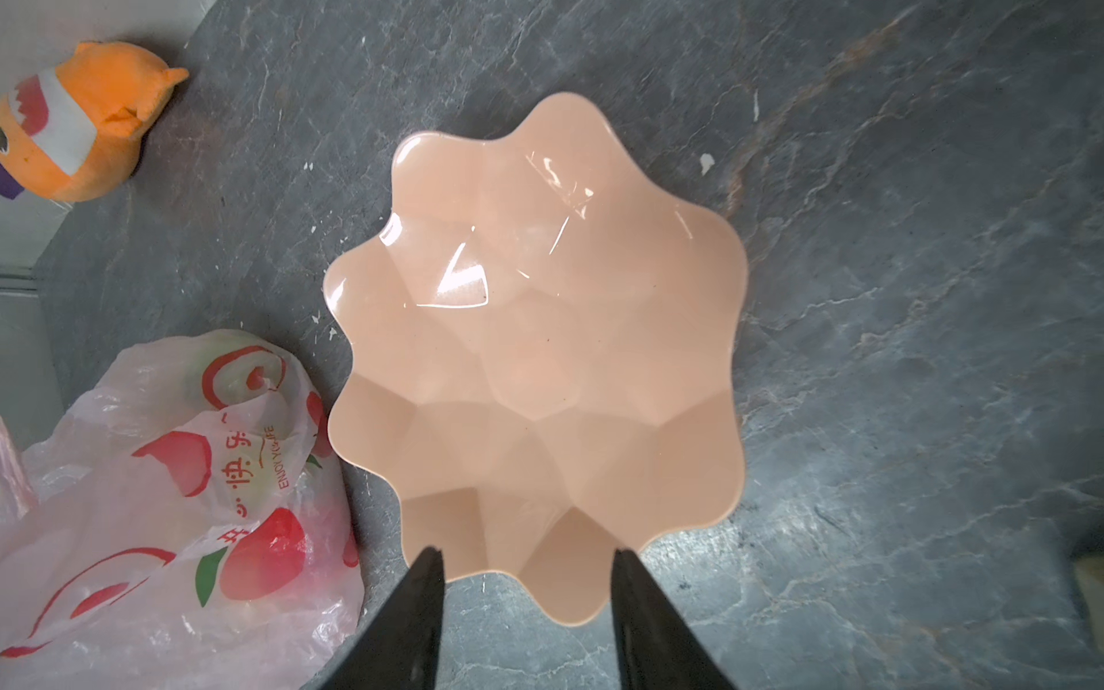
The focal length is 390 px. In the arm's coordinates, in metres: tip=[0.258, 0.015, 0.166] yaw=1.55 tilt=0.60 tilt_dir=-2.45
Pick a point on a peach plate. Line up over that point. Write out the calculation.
Peach plate: pixel (537, 333)
Where the gripper would land: (633, 435)
Error right in the picture ≈ -0.067 m
Error up in the picture ≈ 0.055 m
Picture right, in the arm's axes = (cos(yaw), sin(yaw)) = (cos(1.55), sin(1.55)) = (0.021, 1.000)
Picture up, in the arm's axes = (-sin(yaw), cos(yaw)) = (-1.000, 0.021)
Move = error right * picture right + error up * picture up = -0.067 * (0.021, 1.000) + 0.055 * (-1.000, 0.021) = (-0.056, -0.066) m
New position = tip + move = (0.258, 0.015) + (-0.056, -0.066) = (0.202, -0.051) m
Distance to move = sqrt((-0.056)^2 + (-0.066)^2) = 0.087 m
Lined up before the move (within 0.02 m)? 0.087 >= 0.02, so no
